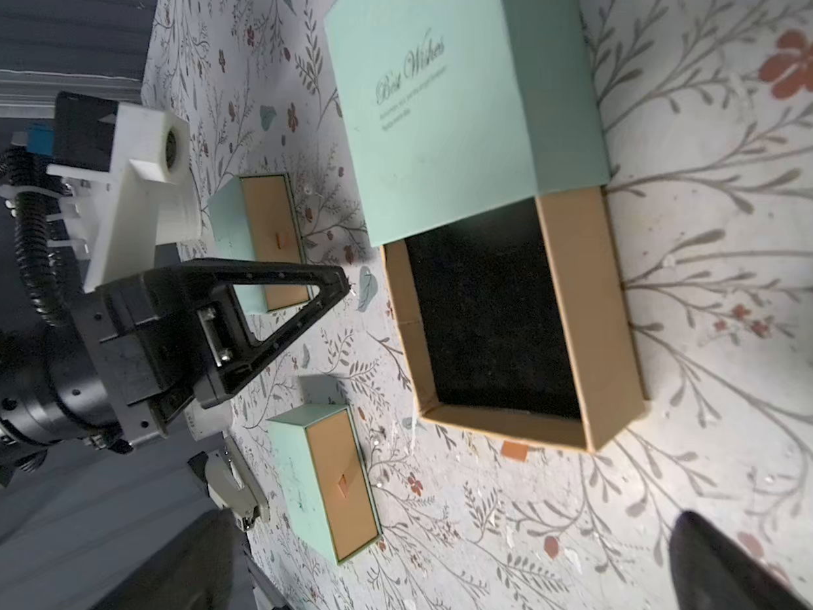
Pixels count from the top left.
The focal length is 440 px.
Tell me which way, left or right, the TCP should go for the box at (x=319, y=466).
Left!
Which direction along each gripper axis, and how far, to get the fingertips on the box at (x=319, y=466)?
94 mm to the left, then 147 mm down, then 153 mm forward
